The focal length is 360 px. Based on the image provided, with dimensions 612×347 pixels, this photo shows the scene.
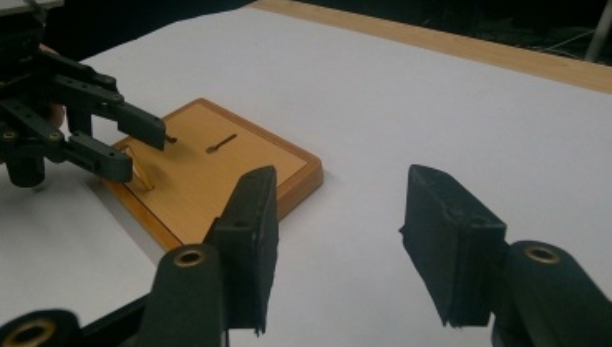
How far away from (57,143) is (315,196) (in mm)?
174

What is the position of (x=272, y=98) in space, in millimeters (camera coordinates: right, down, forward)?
(-35, -80, 384)

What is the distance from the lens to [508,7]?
6.466 ft

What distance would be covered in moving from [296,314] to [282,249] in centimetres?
4.6

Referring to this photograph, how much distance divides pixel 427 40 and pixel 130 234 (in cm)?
40.6

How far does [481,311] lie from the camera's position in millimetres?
74

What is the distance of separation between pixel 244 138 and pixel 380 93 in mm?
152

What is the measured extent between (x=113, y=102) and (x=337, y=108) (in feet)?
0.640

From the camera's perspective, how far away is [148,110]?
15.78 inches

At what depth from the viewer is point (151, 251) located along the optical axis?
0.257 metres

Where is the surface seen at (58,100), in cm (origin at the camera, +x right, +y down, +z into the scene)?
(-18.6, -5.5, 27.1)

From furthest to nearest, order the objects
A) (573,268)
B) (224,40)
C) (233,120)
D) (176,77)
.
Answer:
(224,40) → (176,77) → (233,120) → (573,268)

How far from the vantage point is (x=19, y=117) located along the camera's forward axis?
0.227 meters

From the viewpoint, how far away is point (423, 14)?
196.8 centimetres

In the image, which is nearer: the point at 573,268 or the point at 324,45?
the point at 573,268

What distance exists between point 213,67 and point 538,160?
1.220 ft

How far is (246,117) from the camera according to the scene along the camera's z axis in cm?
36.4

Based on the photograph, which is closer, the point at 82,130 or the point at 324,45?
the point at 82,130

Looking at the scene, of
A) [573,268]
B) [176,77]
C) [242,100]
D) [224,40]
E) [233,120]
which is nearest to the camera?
[573,268]

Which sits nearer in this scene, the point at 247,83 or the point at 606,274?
the point at 606,274

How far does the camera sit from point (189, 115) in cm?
34.1

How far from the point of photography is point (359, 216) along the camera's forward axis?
254 mm

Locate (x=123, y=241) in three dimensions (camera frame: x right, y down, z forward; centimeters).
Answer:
(-13.4, 5.0, 26.7)
